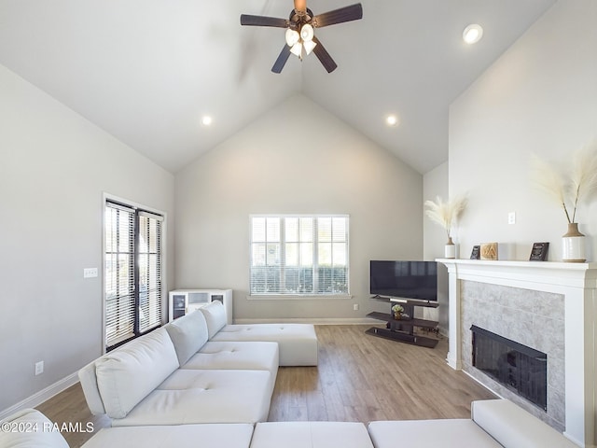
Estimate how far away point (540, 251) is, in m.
2.45
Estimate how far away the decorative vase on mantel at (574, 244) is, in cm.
210.2
